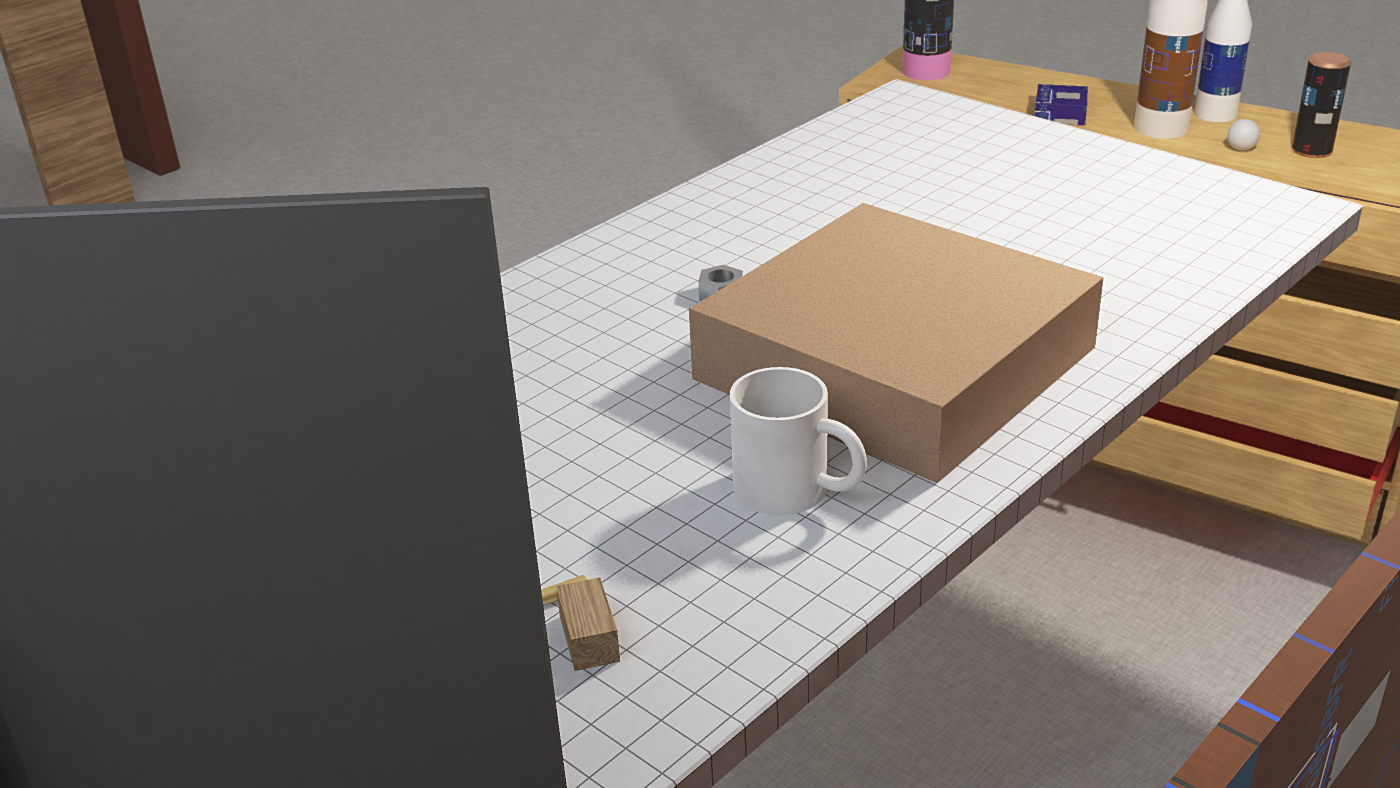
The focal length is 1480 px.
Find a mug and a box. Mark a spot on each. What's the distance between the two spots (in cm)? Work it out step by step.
Mug: pixel (786, 446), depth ~ 104.3 cm
Box: pixel (904, 332), depth ~ 115.3 cm
Difference across the image ~ 13.0 cm
Depth difference = 115.3 - 104.3 = 11.0 cm
Straight-line distance = sqrt(difference across the image**2 + depth difference**2) = sqrt(13.0**2 + 11.0**2) = 17.0 cm
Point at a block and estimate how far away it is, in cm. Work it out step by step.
Location: (588, 624)
Opposite edges: (578, 582), (598, 665)
Apparent size = sqrt((598 - 578)**2 + (665 - 582)**2) = 85 px
Actual size ~ 5.8 cm
Depth = focal length * actual size / apparent size = 1480 * 5.8 / 85 = 101.0 cm
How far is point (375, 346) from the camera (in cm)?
55.2
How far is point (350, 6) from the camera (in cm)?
452.4
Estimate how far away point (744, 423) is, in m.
1.046
